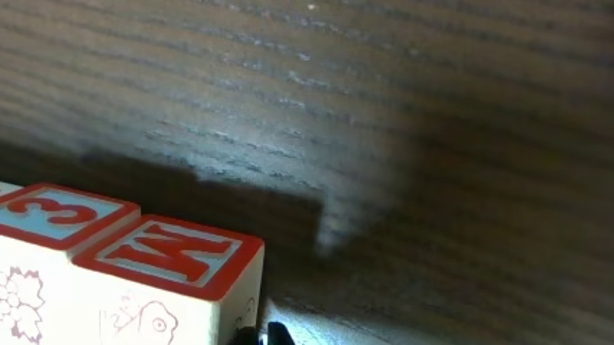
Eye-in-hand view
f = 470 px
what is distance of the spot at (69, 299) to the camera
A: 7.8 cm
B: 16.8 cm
A
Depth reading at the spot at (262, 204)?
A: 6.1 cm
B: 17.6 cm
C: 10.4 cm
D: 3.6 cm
C
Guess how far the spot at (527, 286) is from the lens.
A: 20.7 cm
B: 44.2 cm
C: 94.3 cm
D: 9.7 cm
D
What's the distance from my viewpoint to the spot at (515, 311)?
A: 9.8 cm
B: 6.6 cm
A
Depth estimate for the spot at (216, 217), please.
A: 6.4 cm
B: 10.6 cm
B
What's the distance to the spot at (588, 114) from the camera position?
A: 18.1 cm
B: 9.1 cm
B
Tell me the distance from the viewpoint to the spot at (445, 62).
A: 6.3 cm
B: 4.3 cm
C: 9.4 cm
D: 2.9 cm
C
